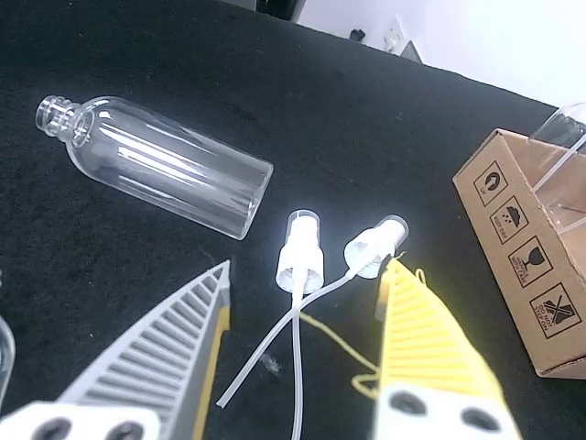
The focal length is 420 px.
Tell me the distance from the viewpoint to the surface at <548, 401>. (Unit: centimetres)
22.6 cm
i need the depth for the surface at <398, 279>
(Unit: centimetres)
12.6 cm
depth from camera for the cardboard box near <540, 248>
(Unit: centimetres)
24.2 cm
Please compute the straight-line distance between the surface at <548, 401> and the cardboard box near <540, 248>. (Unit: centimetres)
8.3 cm
